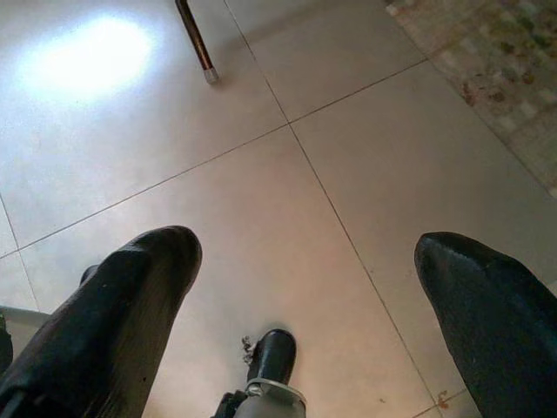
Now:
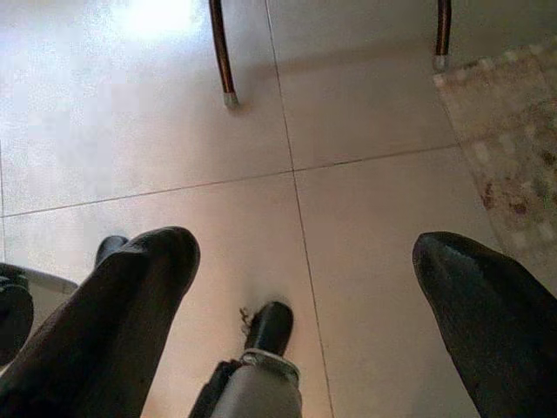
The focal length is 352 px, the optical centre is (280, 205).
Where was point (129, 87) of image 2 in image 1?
[110, 93]
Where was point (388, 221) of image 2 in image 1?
[389, 142]
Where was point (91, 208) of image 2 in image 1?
[106, 214]
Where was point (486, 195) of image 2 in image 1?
[467, 94]
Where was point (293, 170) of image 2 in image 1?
[289, 122]
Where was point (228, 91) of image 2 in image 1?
[208, 67]
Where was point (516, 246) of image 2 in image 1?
[507, 129]
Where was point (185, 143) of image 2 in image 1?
[180, 127]
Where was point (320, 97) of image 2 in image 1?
[292, 52]
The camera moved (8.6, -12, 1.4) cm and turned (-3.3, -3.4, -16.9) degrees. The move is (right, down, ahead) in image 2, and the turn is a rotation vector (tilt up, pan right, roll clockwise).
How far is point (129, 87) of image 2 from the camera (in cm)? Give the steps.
Match in image 1: (110, 93)
Lens distortion: small
Corrected for the turn = (110, 93) rotated by (3.3, 3.4, 16.9) degrees = (173, 31)
Parallax in y = 31 - 87 = -56 px
Pixels from centre = 31 - 205 = -174 px
Depth = (focal length × move down - pixels from centre × move ahead) / parallax = (352 × (-12) - (-174) × 1.4) / (-56) = (-4224 - (-243.6)) / (-56) = -3980.4 / (-56) = 71.1 cm
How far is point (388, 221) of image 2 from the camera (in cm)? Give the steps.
Match in image 1: (389, 142)
Lens distortion: small
Corrected for the turn = (389, 142) rotated by (3.3, 3.4, 16.9) degrees = (430, 158)
Parallax in y = 158 - 221 = -63 px
Pixels from centre = 158 - 205 = -47 px
Depth = (focal length × move down - pixels from centre × move ahead) / parallax = (352 × (-12) - (-47) × 1.4) / (-63) = (-4224 - (-65.8)) / (-63) = -4158.2 / (-63) = 66.0 cm
